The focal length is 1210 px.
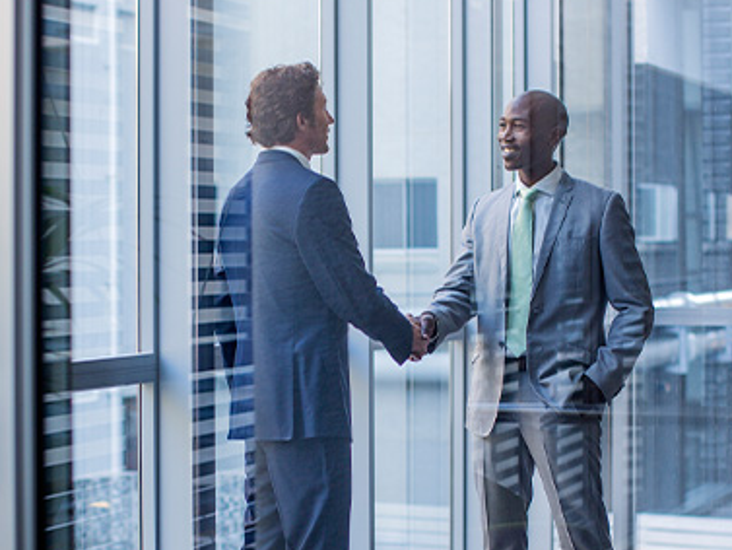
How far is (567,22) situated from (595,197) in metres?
0.91

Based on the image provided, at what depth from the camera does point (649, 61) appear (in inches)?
150

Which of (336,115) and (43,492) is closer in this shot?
(43,492)

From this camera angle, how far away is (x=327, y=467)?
2971mm

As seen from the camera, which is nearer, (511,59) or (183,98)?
(183,98)

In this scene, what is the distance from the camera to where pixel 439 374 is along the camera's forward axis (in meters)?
4.00

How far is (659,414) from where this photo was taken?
3.76 metres

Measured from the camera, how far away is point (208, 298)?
2948mm

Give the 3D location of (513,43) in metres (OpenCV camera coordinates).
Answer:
(0.49, -0.77, 4.05)

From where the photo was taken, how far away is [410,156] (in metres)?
3.98

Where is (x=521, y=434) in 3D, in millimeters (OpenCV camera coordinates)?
(442, 454, 3451)

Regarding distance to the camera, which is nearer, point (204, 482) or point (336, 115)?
point (204, 482)

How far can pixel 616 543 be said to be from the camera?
140 inches

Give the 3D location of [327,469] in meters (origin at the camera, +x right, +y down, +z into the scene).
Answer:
(-0.10, 0.48, 2.97)

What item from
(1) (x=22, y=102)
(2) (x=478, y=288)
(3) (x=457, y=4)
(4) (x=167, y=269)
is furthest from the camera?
(3) (x=457, y=4)

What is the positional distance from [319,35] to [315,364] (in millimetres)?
1139

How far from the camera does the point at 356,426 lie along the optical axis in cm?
370

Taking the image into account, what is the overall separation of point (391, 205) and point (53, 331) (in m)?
1.65

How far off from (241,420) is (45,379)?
69 cm

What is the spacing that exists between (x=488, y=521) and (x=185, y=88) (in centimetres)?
157

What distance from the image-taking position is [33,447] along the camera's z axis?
2.34 metres

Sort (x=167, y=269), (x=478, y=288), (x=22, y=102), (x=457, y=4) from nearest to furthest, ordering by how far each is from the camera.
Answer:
(x=22, y=102)
(x=167, y=269)
(x=478, y=288)
(x=457, y=4)

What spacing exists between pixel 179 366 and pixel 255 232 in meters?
0.37
